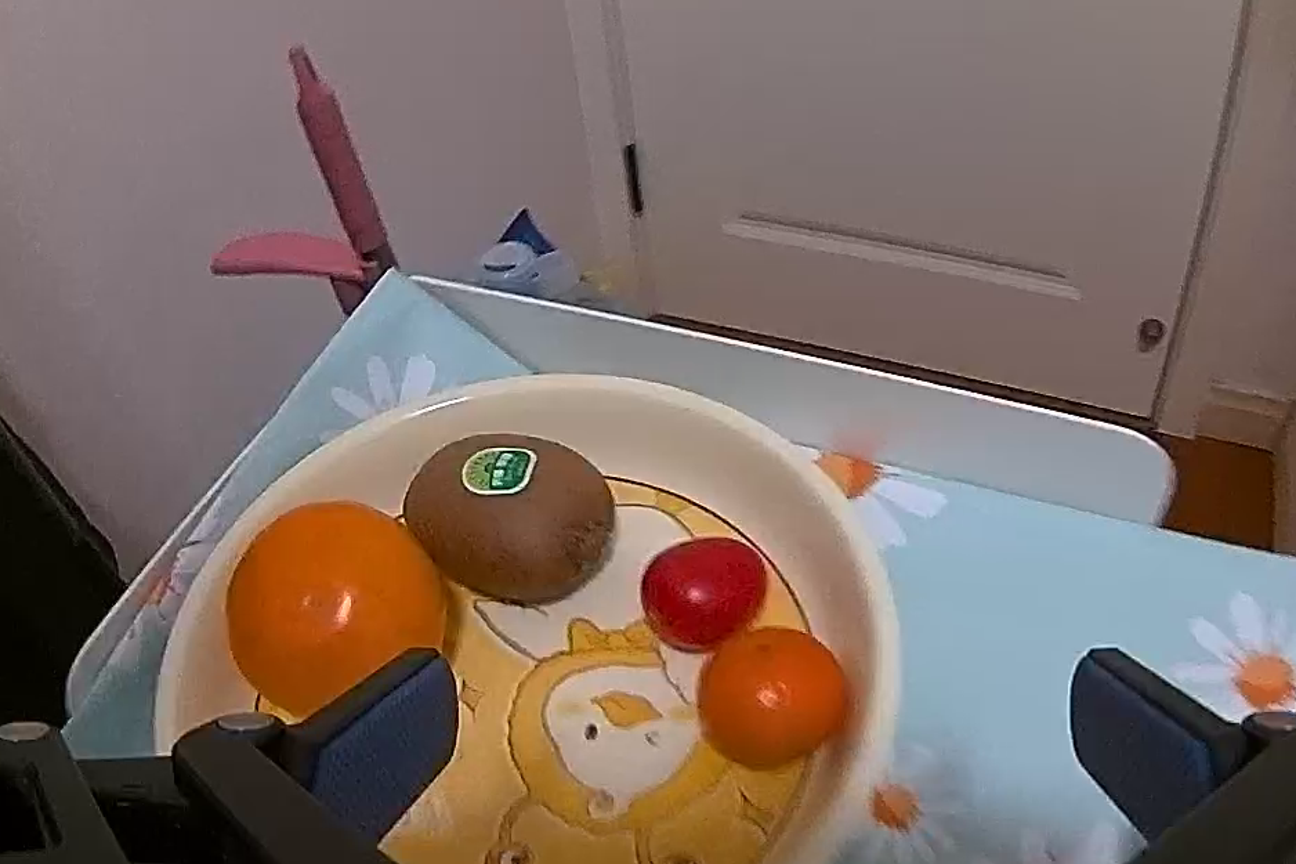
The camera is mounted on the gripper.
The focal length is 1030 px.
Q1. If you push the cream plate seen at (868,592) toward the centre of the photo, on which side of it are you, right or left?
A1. right

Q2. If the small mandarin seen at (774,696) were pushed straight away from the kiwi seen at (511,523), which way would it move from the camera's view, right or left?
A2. right

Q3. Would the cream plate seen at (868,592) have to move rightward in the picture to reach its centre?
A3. no

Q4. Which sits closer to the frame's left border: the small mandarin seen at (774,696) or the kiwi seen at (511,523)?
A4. the kiwi

